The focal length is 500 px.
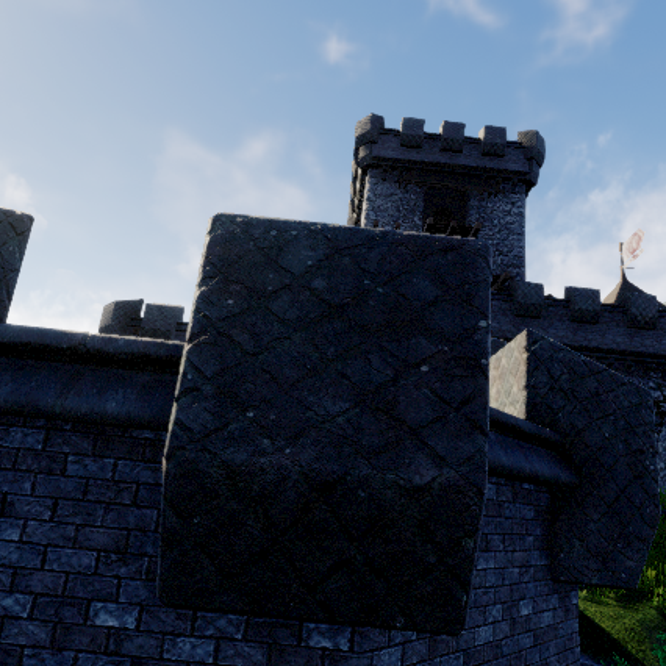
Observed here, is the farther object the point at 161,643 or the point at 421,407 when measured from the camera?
the point at 161,643

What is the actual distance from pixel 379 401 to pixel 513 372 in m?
3.30

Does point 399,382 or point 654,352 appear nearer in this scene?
point 399,382

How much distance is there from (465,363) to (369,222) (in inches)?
1150

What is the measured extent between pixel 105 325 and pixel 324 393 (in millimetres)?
23135

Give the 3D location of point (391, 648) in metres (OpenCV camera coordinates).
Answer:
(0.32, 1.73, 2.63)

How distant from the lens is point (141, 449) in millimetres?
2757

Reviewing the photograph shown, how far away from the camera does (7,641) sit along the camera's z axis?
245 centimetres

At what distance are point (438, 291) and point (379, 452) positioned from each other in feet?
2.59

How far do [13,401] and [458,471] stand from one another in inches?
90.7

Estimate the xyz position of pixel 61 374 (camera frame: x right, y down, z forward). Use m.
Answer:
(-1.52, 0.24, 2.82)

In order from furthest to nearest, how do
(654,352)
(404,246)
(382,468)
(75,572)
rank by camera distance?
(654,352) → (75,572) → (404,246) → (382,468)

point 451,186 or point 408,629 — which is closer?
point 408,629

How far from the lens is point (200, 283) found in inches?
91.5

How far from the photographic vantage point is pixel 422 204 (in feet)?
101

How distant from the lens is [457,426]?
2123mm

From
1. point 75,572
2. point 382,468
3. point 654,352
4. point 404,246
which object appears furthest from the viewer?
point 654,352

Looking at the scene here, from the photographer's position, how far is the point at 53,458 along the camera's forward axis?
108 inches

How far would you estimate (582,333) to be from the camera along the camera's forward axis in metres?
26.2

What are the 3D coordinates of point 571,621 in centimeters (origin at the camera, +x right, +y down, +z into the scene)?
(218, 263, 436)

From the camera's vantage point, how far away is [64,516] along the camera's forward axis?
2.64 meters

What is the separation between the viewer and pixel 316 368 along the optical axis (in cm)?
220

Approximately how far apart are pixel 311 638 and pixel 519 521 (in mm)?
2141
